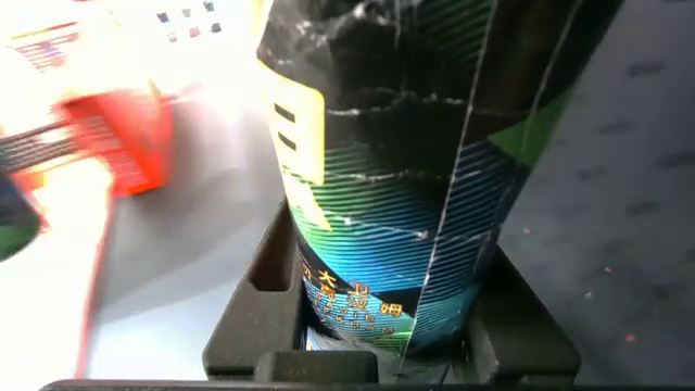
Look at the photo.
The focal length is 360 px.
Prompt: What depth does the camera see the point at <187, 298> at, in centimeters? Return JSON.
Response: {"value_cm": 25.3}

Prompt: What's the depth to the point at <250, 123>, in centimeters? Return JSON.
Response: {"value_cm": 40.9}

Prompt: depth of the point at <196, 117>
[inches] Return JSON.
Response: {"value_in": 17.0}

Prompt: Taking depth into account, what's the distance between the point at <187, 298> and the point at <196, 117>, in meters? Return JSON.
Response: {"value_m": 0.254}

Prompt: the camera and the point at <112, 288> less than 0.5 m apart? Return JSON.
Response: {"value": true}

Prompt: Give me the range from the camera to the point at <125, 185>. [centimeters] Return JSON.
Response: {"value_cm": 32.5}

